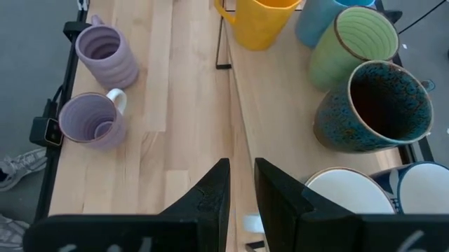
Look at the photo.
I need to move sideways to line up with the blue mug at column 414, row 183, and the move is 18.1 cm right.
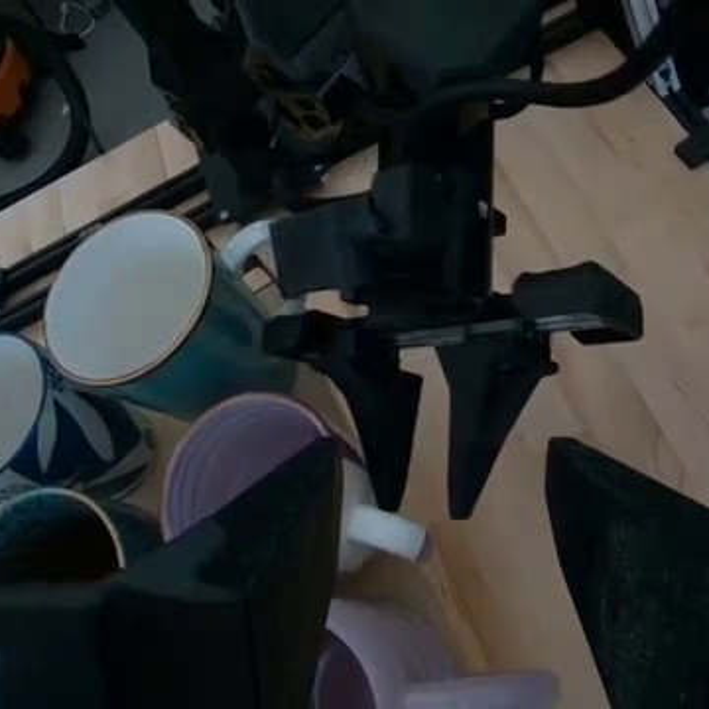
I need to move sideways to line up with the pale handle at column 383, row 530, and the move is 1.7 cm left.
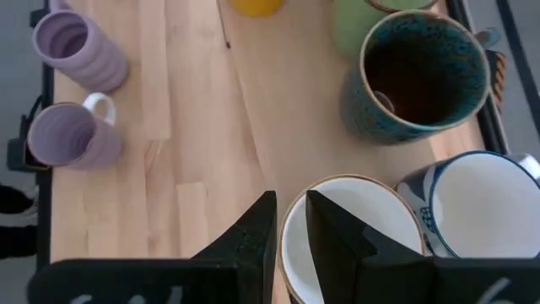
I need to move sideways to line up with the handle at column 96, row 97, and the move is 25.1 cm left.
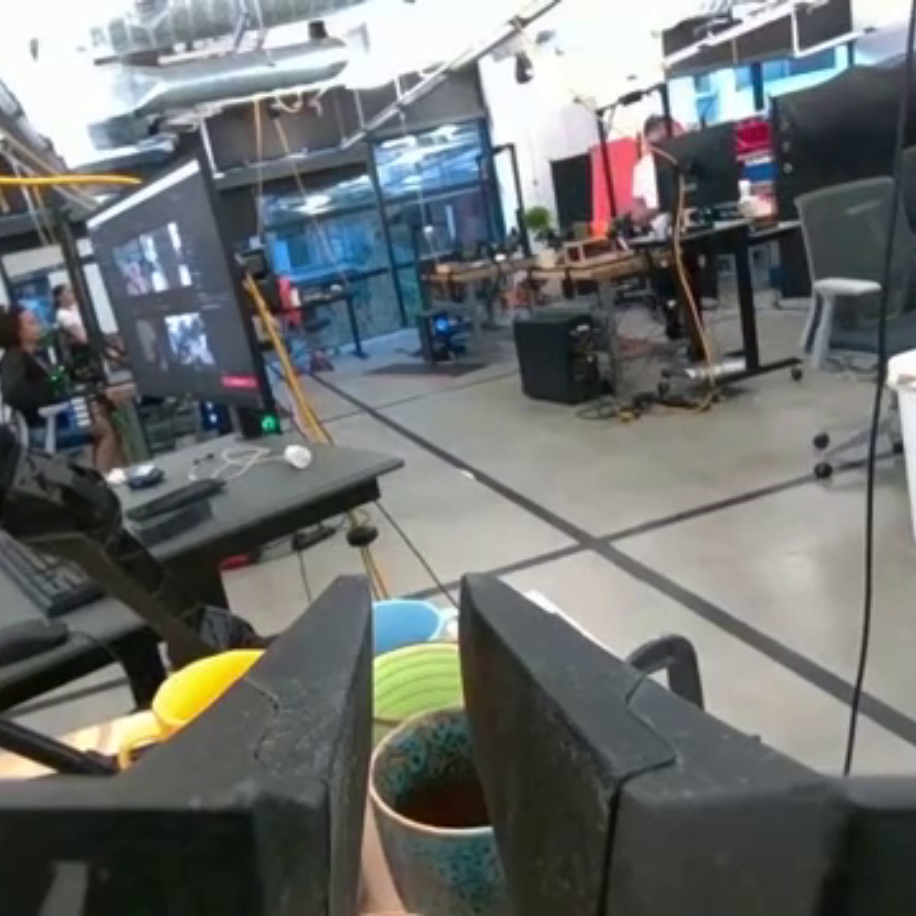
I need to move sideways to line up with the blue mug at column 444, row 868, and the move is 3.1 cm right.
